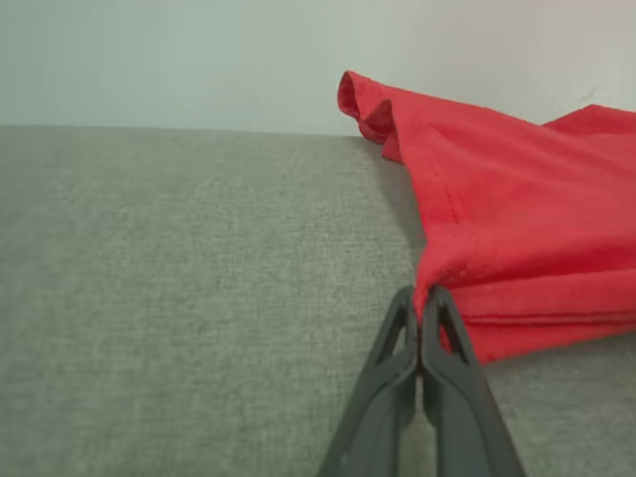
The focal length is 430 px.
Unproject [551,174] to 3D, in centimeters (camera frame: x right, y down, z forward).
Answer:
(11.1, -3.2, 19.1)

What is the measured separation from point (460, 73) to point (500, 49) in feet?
0.139

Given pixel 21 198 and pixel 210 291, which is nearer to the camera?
pixel 210 291

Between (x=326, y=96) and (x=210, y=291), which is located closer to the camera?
(x=210, y=291)

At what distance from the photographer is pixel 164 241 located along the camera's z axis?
160 mm

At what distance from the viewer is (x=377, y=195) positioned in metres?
0.194

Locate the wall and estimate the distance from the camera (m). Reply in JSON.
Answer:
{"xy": [113, 31], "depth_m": 0.389}

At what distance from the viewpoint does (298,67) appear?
0.402 metres

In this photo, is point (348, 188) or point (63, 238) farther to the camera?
point (348, 188)

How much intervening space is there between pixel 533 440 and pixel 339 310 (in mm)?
65

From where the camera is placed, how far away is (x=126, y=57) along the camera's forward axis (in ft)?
1.308

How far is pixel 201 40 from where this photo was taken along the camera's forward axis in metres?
0.393

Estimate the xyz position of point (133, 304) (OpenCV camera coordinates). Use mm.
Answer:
(-52, 20, 133)

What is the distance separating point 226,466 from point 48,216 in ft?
0.411

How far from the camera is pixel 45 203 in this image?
18.3 cm

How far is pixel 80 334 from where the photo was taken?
0.124 meters

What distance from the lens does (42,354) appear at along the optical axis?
11.9 centimetres

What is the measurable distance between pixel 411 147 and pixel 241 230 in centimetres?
8.6
